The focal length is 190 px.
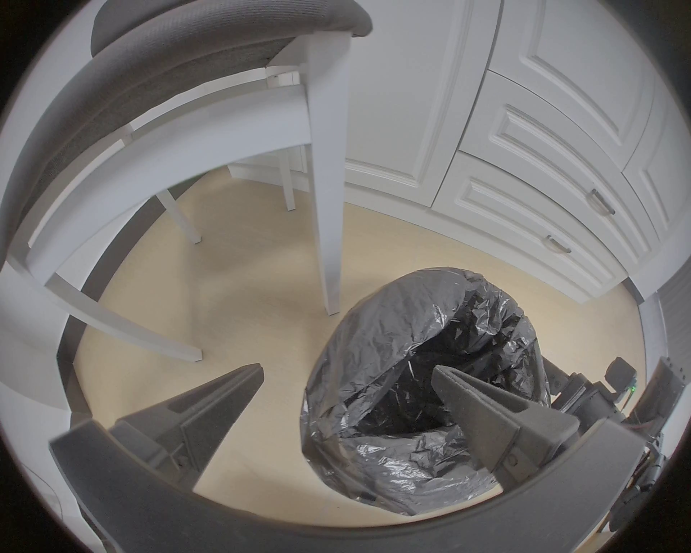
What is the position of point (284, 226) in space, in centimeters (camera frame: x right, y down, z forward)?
(-18.5, -15.5, 53.9)

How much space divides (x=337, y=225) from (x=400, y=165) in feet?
1.17

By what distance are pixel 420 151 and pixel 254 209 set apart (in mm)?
534

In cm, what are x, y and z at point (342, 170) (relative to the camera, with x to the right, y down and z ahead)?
(-0.2, -8.3, 13.2)

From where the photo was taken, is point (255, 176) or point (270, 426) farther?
point (255, 176)

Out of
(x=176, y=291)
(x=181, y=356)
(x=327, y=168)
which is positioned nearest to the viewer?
(x=327, y=168)

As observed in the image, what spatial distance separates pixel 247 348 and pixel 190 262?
0.34m

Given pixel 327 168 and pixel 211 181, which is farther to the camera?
pixel 211 181

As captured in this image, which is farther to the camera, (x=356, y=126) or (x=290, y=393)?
(x=356, y=126)

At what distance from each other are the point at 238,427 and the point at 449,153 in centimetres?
73.4

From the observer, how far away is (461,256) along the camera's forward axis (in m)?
0.51

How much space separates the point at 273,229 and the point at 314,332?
33.3 cm

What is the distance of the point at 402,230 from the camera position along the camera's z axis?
54.7 cm

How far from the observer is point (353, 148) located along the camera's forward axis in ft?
1.38

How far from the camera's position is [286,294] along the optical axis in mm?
432

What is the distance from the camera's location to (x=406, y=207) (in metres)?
0.52

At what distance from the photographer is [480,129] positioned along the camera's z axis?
26.0 centimetres

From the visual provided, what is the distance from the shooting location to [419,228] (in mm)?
554

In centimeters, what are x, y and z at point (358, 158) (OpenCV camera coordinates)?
(3.6, -31.3, 44.2)

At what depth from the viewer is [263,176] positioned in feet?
2.06

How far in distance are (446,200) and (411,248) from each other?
164 mm

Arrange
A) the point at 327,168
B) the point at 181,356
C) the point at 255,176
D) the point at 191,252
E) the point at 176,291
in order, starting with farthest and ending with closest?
the point at 255,176 → the point at 191,252 → the point at 176,291 → the point at 181,356 → the point at 327,168

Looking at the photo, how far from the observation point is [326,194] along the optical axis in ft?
0.48
